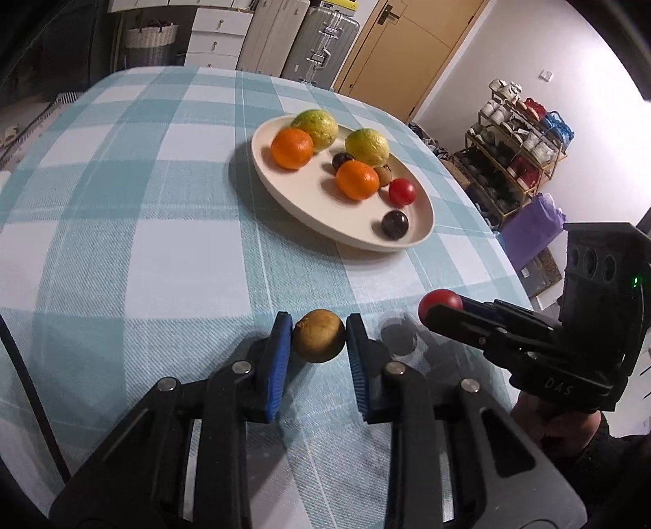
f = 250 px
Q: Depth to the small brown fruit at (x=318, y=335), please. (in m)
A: Maybe 0.125 m.
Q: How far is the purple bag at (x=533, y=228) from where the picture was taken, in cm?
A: 125.2 cm, roughly.
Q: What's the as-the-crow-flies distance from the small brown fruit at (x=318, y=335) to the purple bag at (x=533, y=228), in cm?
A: About 187.7 cm apart.
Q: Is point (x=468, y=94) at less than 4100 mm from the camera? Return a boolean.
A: True
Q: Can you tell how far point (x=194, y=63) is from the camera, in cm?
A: 124.1 cm.
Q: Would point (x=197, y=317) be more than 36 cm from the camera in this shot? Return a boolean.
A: False
